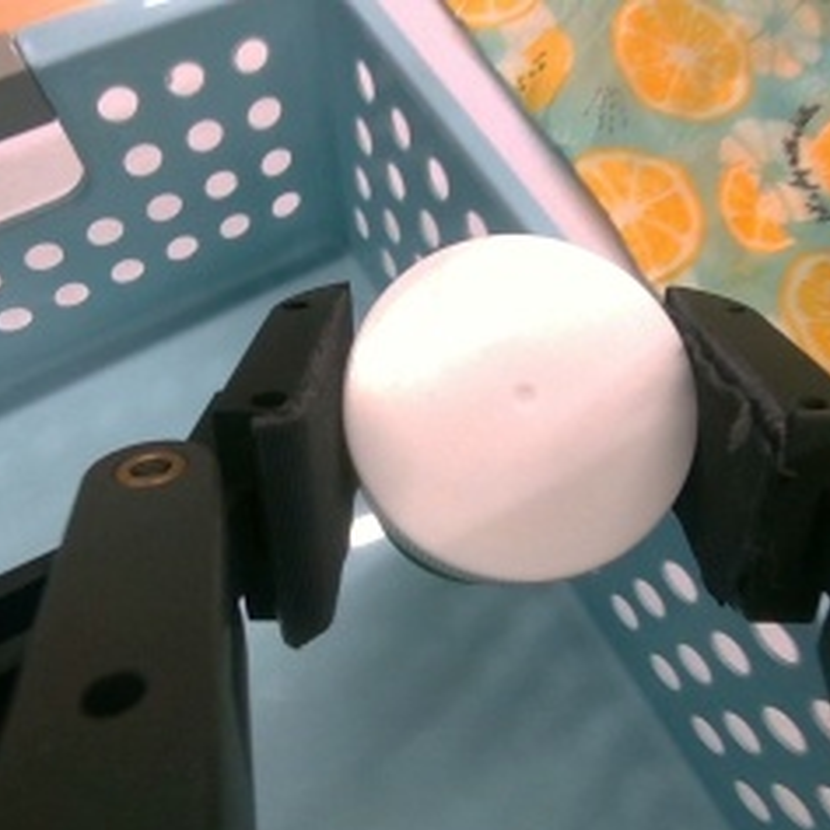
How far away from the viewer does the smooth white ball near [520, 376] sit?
3.0 in.
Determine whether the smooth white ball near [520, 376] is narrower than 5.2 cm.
Yes.
